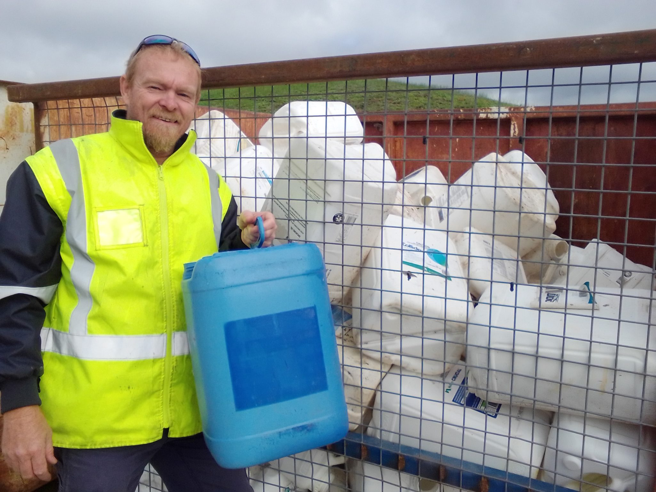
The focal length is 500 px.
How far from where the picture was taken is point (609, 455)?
54.3 inches

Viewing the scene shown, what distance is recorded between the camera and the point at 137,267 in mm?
1254

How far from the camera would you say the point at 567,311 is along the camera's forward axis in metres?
1.47

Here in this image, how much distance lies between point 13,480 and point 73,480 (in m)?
1.27

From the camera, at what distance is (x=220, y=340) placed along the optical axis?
3.71 feet

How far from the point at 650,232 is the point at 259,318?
2.29 m

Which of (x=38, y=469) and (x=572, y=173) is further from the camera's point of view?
(x=572, y=173)

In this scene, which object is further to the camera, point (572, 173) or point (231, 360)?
point (572, 173)

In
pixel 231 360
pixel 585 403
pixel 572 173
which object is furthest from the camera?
pixel 572 173

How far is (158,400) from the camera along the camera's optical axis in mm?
1304

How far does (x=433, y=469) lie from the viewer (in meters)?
1.59

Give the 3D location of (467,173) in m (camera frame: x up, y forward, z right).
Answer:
(0.36, 2.45, 0.69)

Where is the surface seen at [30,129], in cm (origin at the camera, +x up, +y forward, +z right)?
(58, 246, -147)

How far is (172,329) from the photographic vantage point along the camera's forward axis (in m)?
1.31

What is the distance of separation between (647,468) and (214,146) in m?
2.30

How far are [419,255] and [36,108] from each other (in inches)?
71.6

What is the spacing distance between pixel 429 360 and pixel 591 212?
1.74 m

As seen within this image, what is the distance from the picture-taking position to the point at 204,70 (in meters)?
1.72

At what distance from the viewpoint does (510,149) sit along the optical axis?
11.1 feet

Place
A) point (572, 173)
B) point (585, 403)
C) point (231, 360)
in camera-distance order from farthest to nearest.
point (572, 173) > point (585, 403) > point (231, 360)

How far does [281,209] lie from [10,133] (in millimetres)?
1507

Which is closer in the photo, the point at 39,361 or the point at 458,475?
the point at 39,361

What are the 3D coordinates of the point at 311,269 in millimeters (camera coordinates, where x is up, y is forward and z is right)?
(-57, 1204, -40)
